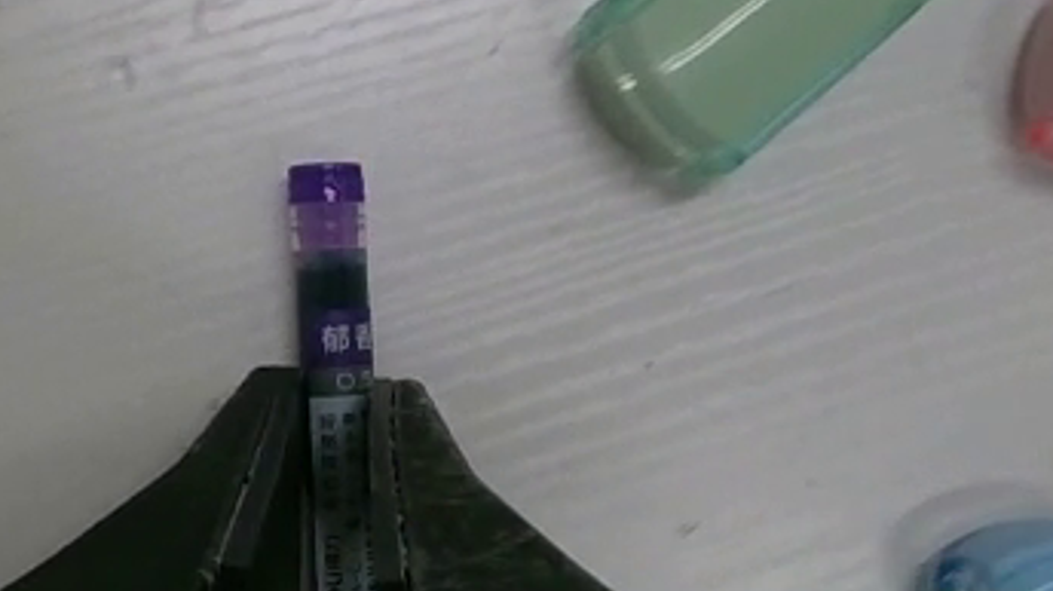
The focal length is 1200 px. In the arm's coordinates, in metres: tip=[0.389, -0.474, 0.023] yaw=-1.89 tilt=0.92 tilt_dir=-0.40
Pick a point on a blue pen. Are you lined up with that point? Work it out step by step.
Blue pen: pixel (326, 191)
Where the gripper would land if it went straight down: (338, 398)
Gap right in the picture ≈ -0.001 m
Gap up in the picture ≈ 0.026 m
Picture right, in the arm's axes = (cos(yaw), sin(yaw)) = (cos(-1.89), sin(-1.89)) = (-0.314, -0.949)
Picture up, in the arm's axes = (-sin(yaw), cos(yaw)) = (0.949, -0.314)
Move = gap right × picture right + gap up × picture up = -0.001 × (-0.314, -0.949) + 0.026 × (0.949, -0.314) = (0.025, -0.007) m
New position = tip + move = (0.389, -0.474) + (0.025, -0.007) = (0.414, -0.481) m
Length of the move = √(0.025² + (-0.007)²) = 0.026 m
Lined up (within 0.02 m)? 0.026 ≥ 0.02, so no
